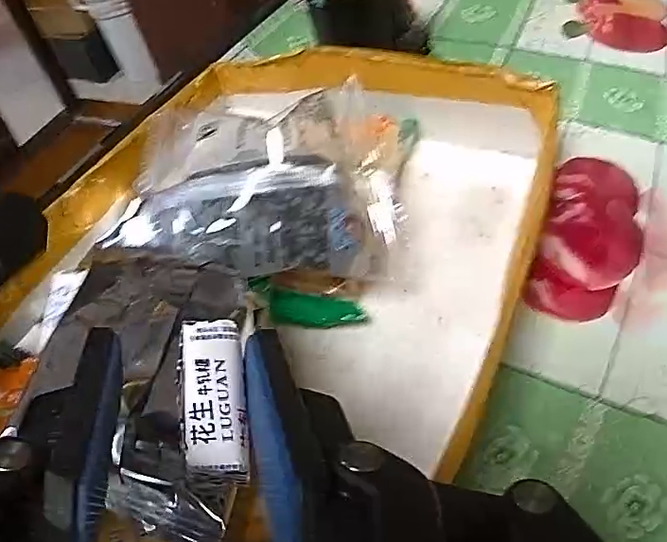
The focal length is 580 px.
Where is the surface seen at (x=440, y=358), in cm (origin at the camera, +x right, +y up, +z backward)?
(3.8, -3.1, -20.2)

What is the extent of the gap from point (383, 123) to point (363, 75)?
0.99 inches

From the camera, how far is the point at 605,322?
19.9cm

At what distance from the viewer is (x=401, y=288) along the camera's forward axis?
22.4 cm

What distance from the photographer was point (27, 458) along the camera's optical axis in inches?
2.91

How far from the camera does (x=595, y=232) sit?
8.84 inches

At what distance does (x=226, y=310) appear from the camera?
16.7 centimetres

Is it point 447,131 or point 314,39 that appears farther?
point 314,39

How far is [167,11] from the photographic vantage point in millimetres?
1511

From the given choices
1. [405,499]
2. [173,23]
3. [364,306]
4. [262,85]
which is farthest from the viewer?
[173,23]

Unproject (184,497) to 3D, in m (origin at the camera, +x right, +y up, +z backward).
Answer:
(-0.033, -0.055, -0.129)

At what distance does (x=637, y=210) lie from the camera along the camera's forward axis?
22.7 centimetres

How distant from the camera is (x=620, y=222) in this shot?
0.738ft

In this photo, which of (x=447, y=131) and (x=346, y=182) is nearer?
(x=346, y=182)

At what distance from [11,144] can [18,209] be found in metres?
0.829

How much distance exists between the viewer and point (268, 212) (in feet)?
0.637

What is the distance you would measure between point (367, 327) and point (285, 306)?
3.1 cm

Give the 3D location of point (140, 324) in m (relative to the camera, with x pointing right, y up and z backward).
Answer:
(-0.056, -0.017, -0.163)

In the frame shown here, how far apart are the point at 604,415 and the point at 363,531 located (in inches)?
5.25

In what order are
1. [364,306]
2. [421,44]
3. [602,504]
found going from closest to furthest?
[602,504] < [364,306] < [421,44]

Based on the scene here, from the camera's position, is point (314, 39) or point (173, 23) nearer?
point (314, 39)

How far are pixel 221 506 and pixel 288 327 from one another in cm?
9.5

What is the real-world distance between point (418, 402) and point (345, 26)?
0.663 ft
